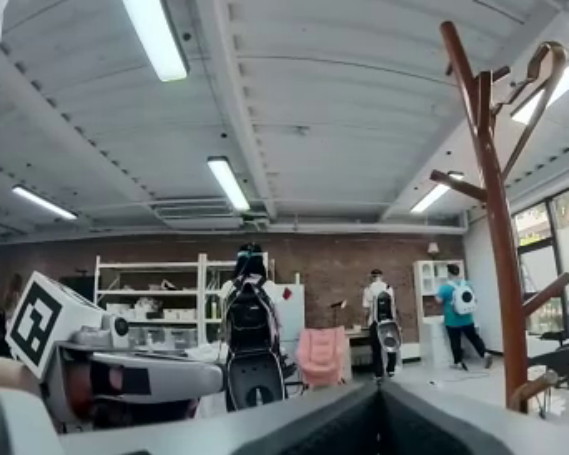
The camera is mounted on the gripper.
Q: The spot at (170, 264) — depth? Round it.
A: 14ft
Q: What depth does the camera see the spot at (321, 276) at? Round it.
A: 14ft
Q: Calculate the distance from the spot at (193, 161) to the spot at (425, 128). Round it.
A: 9ft
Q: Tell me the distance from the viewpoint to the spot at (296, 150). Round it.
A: 10ft
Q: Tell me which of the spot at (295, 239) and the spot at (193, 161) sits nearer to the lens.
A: the spot at (193, 161)
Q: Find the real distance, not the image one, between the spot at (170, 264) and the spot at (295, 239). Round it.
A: 7ft
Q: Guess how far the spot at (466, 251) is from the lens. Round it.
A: 14ft
